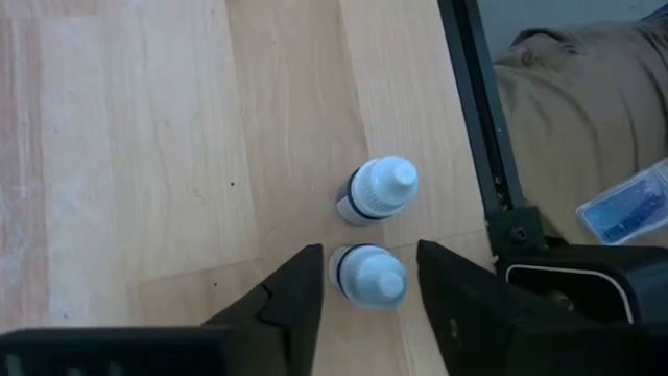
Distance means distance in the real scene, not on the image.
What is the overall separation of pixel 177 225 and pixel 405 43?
0.381 feet

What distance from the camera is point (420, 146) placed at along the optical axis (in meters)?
0.14

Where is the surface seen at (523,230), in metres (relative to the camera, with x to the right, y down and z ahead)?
(0.076, 0.016, 0.137)

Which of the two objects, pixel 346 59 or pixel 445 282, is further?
pixel 346 59

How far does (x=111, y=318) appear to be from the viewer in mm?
111

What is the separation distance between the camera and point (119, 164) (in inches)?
4.66

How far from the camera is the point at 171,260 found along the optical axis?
0.383ft

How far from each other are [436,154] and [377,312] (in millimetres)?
67

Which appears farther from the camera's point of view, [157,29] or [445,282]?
[157,29]

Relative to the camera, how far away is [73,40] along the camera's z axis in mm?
122

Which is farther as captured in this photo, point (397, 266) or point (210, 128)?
point (210, 128)

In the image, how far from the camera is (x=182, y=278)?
11.6 centimetres

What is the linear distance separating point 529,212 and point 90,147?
171 millimetres

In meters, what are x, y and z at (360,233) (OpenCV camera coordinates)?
(0.009, 0.016, 0.129)

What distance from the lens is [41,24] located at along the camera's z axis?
0.395ft

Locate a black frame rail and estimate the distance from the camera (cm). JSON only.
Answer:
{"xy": [479, 125], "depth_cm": 14.5}

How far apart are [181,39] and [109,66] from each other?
0.090 ft

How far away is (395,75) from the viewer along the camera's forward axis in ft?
0.46
